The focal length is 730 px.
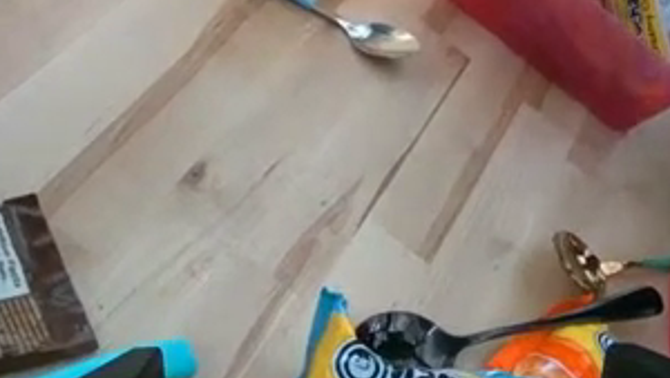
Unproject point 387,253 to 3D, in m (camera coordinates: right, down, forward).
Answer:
(0.028, 0.035, 0.386)

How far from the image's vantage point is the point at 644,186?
1.620 feet

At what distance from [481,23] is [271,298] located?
264 millimetres

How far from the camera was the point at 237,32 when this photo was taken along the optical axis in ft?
1.378

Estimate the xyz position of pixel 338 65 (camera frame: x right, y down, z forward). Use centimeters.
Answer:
(0.2, -7.2, 43.8)

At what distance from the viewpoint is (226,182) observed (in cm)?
37.0

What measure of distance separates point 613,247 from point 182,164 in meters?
0.272

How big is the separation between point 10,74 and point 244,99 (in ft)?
0.388

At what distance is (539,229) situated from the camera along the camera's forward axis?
43.9cm

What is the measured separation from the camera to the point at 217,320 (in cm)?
33.2

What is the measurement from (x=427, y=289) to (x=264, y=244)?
9.2 cm

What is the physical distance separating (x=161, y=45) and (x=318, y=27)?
0.099 m

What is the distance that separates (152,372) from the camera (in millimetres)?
99

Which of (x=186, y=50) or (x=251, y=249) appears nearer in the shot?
(x=251, y=249)

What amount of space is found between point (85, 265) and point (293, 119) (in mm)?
143

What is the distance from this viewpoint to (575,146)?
19.14 inches

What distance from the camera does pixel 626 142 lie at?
0.510 metres

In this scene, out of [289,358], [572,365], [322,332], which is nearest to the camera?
[322,332]

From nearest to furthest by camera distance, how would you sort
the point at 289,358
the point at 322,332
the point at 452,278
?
the point at 322,332, the point at 289,358, the point at 452,278

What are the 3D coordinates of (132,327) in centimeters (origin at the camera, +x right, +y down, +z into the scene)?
(-9.0, 6.2, 31.5)

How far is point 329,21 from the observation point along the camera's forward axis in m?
0.453

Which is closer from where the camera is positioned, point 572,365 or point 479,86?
point 572,365
